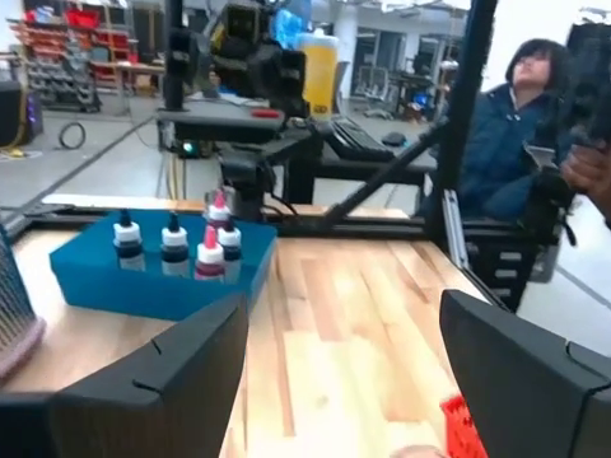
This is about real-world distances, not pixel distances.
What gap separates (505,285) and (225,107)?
0.86m

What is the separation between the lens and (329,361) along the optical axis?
46.2 cm

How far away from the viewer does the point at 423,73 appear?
4255 millimetres

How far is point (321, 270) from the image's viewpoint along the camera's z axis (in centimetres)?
65.9

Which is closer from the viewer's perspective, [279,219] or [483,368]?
[483,368]

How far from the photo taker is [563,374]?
63mm

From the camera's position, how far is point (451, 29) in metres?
4.12

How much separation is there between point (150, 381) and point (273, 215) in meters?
0.74

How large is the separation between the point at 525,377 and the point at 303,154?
104.2 cm

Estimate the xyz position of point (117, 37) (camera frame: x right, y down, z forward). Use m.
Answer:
(-2.097, -2.140, 4.611)

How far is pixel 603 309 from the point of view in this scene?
2.20m

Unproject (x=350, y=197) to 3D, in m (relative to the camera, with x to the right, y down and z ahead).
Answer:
(0.083, -0.057, 0.754)

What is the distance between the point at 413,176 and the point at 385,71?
3502 millimetres

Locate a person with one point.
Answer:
(528, 115)

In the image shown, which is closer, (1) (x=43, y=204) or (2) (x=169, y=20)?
(1) (x=43, y=204)

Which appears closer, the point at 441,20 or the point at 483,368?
the point at 483,368

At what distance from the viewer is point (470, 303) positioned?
95 mm

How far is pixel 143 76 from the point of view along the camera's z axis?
4.83 metres
